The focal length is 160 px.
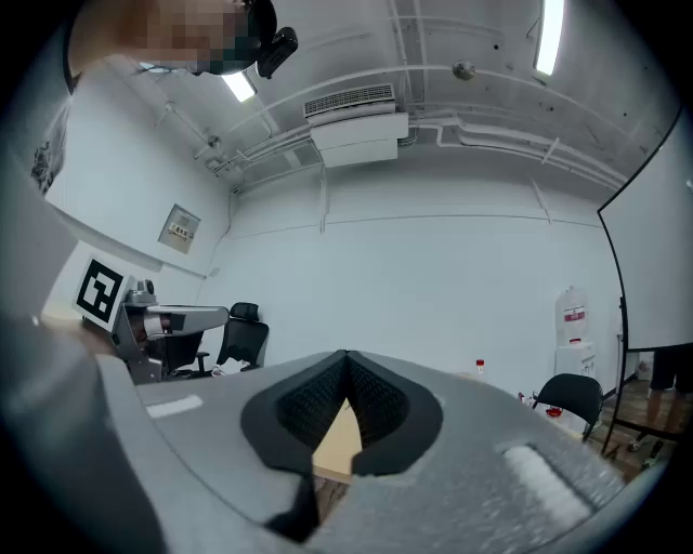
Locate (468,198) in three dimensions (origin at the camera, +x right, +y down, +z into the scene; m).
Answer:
(1.184, -0.751, 1.321)

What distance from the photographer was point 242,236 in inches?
80.81

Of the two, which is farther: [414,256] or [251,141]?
[251,141]

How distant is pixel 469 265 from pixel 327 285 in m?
1.221

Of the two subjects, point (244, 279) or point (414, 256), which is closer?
point (414, 256)

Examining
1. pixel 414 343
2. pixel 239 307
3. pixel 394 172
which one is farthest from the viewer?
pixel 394 172

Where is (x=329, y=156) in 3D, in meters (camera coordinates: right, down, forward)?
(-0.197, -1.270, 1.533)

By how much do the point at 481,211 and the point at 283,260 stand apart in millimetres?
2057

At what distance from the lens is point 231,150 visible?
1.607 meters

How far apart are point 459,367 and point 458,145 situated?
6.282 feet

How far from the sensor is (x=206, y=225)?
6.177ft

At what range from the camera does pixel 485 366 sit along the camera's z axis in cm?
90.6

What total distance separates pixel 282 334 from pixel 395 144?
2.151 m

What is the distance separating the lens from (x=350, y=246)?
1514 mm

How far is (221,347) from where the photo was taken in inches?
51.99

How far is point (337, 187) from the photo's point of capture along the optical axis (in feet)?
5.926

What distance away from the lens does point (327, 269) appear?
4.937 feet

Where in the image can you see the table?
(338,438)
